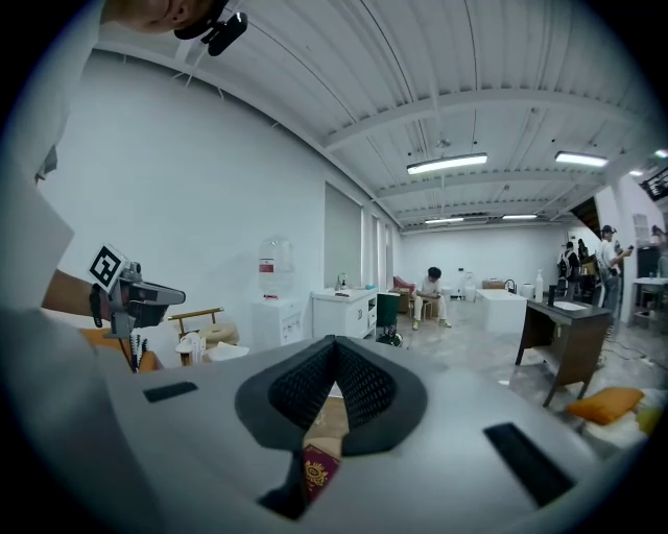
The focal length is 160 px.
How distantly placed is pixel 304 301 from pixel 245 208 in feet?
3.959

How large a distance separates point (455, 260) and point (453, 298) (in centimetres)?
138.1

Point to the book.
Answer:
(316, 472)

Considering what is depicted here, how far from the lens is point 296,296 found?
175.7cm

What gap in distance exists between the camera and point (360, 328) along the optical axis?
197.5 cm

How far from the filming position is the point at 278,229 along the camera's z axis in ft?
5.242

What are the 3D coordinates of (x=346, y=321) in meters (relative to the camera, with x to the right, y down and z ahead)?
(0.096, 0.682, 1.678)

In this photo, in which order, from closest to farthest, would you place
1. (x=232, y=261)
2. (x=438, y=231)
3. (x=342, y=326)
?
(x=232, y=261)
(x=342, y=326)
(x=438, y=231)

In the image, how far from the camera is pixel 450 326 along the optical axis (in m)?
2.530

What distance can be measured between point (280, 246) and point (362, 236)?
2700mm

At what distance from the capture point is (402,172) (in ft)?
9.118

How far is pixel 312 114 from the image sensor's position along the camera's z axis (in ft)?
5.050

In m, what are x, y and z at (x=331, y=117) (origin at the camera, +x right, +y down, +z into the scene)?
(-0.075, -1.817, 1.603)

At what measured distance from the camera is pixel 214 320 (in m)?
0.948

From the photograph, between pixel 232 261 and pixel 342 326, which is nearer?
pixel 232 261

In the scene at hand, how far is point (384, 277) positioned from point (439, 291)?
6.155ft

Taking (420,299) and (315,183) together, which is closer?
(315,183)

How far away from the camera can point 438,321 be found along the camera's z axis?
285.6 centimetres
